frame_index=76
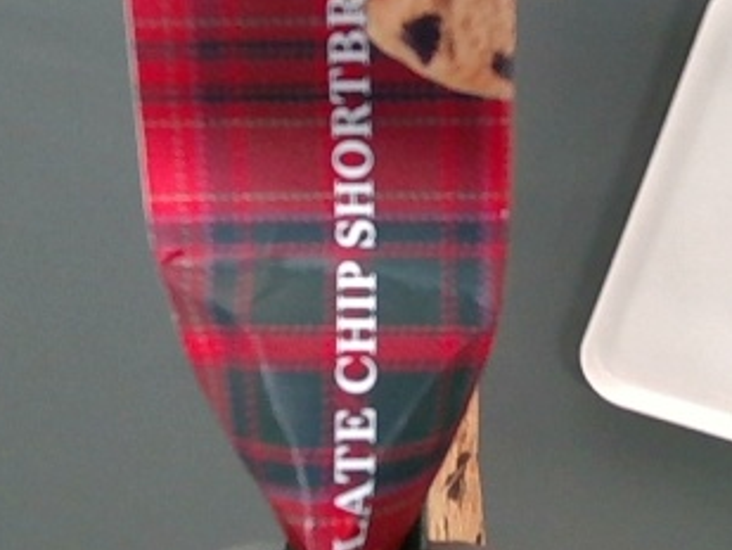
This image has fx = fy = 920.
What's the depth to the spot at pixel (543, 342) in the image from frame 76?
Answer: ~53.8 centimeters
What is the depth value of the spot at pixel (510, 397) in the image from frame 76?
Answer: ~56.0 centimeters
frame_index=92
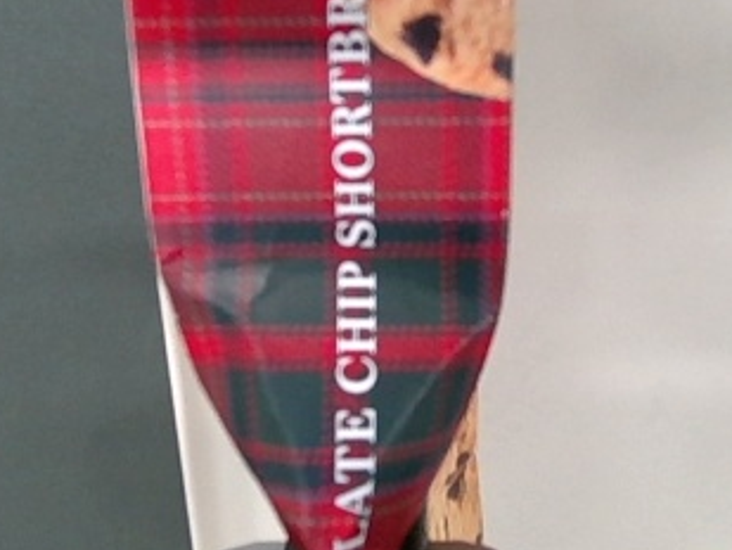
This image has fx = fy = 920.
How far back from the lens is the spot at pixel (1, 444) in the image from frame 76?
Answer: ~66.9 centimeters
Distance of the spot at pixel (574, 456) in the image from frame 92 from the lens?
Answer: ~30.5 centimeters
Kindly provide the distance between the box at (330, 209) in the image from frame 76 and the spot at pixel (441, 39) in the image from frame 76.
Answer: ~2.2 centimeters
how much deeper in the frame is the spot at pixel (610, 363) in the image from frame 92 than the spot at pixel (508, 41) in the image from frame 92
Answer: ~18.9 centimeters
